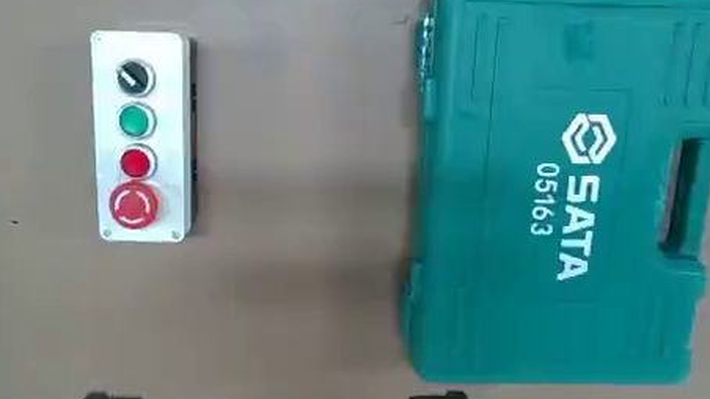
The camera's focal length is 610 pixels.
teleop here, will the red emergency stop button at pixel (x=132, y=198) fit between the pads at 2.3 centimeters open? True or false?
false

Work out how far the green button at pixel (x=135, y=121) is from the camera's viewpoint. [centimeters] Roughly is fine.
about 48 centimeters

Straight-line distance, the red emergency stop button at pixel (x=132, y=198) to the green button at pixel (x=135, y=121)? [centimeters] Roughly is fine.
about 6 centimeters

